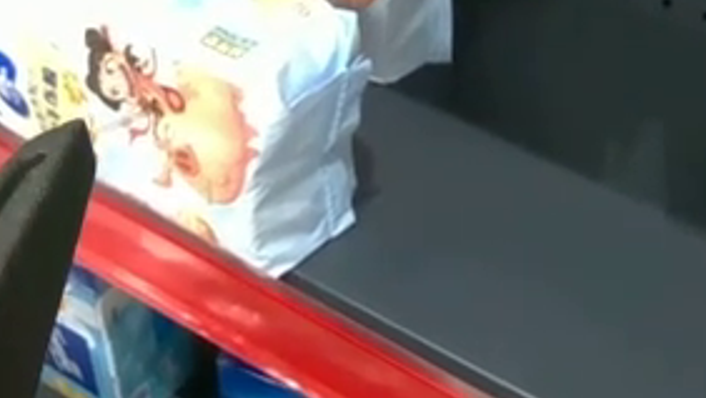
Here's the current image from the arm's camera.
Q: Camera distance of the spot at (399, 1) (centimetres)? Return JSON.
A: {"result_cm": 40.7}
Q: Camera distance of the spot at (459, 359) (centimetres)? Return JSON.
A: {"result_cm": 33.1}
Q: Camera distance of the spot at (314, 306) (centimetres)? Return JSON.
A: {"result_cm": 34.1}
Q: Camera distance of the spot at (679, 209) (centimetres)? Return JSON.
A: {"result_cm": 39.5}
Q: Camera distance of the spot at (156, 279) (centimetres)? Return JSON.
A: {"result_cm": 37.0}
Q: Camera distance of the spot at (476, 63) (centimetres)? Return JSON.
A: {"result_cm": 46.3}
